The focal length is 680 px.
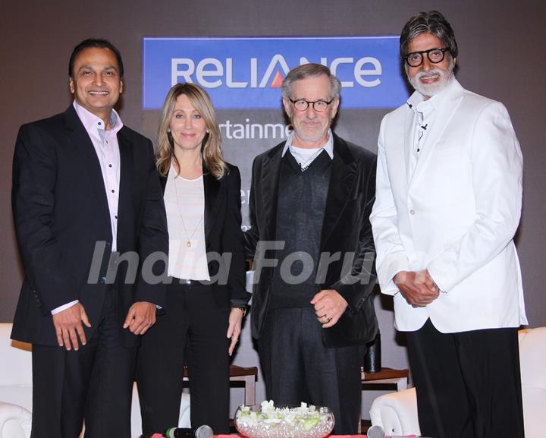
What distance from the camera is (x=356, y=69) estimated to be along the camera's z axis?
474 cm

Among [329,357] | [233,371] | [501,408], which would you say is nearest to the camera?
[501,408]

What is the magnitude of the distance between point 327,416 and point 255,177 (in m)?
1.41

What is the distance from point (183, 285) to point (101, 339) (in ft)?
1.51

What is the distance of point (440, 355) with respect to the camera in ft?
8.89

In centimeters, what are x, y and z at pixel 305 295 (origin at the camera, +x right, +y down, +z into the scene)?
(15, 35, 306)

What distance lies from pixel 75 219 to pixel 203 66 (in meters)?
2.29

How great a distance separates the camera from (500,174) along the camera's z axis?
258cm

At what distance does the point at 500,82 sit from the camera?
4.68 metres

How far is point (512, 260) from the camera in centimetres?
267

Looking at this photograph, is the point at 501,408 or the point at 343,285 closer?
the point at 501,408

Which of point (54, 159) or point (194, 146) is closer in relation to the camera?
point (54, 159)

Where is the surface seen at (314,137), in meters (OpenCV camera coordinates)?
(0.19, -0.38, 3.19)

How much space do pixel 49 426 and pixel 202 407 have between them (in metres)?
0.76

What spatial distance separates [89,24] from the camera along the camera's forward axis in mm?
4773

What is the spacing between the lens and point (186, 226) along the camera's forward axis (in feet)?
10.5

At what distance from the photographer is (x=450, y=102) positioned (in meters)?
2.81

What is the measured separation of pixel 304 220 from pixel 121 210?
2.68 ft

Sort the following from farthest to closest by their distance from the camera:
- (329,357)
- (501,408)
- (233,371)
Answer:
(233,371)
(329,357)
(501,408)

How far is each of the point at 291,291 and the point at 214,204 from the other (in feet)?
1.84

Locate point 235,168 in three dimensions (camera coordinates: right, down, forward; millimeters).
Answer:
(-189, -256, 3422)

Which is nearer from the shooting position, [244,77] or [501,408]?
[501,408]

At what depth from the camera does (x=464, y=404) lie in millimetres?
2672
